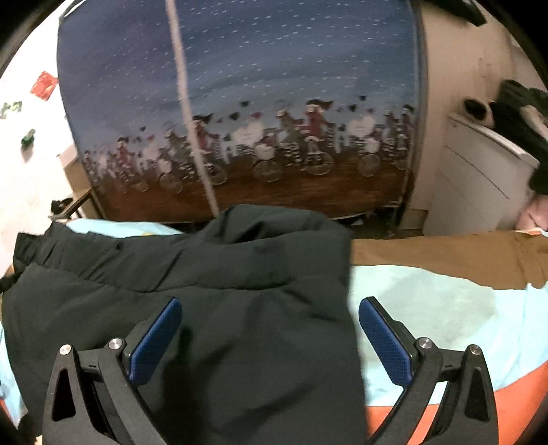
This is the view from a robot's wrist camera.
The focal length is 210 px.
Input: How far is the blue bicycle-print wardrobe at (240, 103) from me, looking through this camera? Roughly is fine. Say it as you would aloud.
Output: Five hundred thirty millimetres.
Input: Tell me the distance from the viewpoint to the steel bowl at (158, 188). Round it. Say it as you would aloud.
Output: Not found.
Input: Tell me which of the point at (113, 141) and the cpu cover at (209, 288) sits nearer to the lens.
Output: No cpu cover in view.
